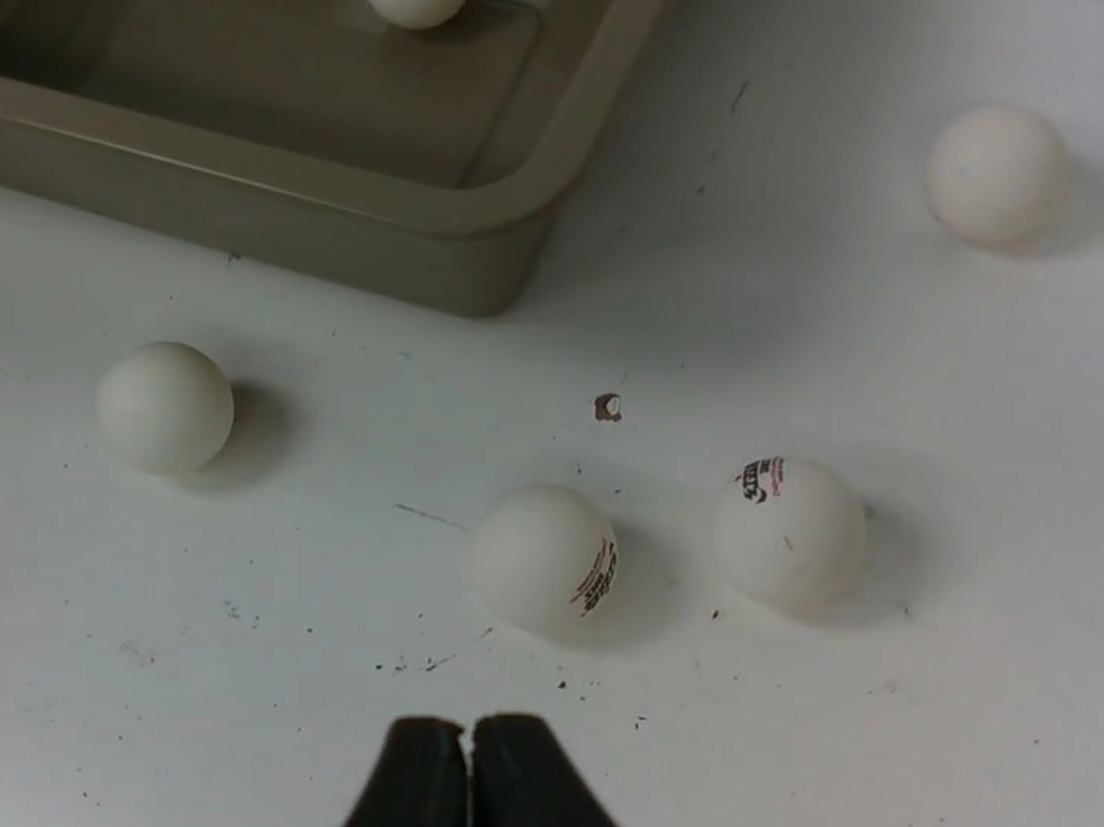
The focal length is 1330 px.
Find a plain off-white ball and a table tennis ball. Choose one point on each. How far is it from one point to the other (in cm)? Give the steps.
Plain off-white ball: at (997, 162), depth ≈ 38.4 cm
Table tennis ball: at (165, 398), depth ≈ 38.2 cm
Difference in the image plane ≈ 24.7 cm
Depth difference = 38.4 - 38.2 = 0.2 cm
Distance = sqrt(difference in the image plane^2 + depth difference^2) = sqrt(24.7^2 + 0.2^2) = 24.7 cm
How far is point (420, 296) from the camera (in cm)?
41.5
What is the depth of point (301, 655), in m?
0.38
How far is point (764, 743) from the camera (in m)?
0.35
